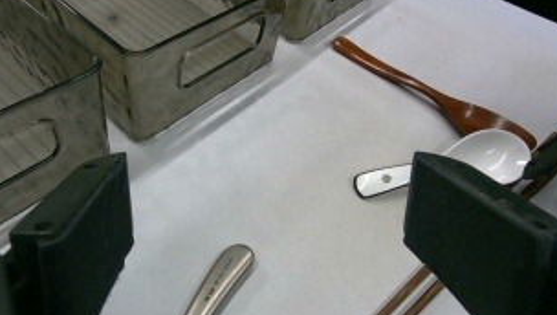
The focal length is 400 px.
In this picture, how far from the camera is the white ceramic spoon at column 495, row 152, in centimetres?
Roughly 30.7 centimetres.

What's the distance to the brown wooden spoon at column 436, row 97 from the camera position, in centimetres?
I'd say 34.3 centimetres.

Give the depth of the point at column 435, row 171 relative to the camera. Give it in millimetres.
Approximately 91 millimetres.

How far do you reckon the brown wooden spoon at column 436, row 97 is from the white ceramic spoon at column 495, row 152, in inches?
Estimated: 2.5 inches.

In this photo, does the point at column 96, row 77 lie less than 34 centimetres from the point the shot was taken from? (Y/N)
Y.

